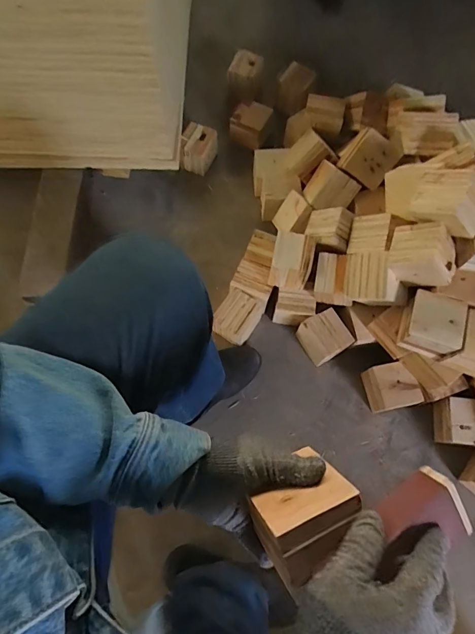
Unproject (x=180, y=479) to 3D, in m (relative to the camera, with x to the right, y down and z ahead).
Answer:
(-0.054, 0.152, 0.365)

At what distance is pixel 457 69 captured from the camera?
5.360 feet

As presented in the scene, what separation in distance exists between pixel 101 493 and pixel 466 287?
73.7 centimetres

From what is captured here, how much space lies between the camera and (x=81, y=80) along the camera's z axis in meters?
0.835

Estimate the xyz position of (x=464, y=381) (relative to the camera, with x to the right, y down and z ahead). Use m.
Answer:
(0.501, 0.143, 0.859)

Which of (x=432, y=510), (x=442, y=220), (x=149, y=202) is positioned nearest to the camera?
(x=432, y=510)

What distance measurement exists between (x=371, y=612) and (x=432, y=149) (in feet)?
3.009

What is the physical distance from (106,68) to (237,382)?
730 mm

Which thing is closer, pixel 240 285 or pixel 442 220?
pixel 442 220

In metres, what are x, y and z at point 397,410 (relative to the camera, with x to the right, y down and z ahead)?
(0.378, 0.220, 0.917)

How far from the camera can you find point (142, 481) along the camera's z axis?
0.357 meters

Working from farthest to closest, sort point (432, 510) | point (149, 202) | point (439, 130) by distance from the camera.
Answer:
point (149, 202)
point (439, 130)
point (432, 510)

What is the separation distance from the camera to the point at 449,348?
72.0 centimetres

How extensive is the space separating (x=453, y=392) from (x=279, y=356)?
0.388 metres

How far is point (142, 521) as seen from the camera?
2.656 feet

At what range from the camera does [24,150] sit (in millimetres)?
967

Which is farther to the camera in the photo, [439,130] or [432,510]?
[439,130]

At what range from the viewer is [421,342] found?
0.738m

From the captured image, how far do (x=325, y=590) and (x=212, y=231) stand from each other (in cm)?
96.7

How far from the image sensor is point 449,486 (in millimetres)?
353

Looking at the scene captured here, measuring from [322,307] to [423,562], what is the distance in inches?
25.01

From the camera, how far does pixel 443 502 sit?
348 millimetres

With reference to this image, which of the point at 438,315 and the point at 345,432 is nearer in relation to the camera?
the point at 438,315
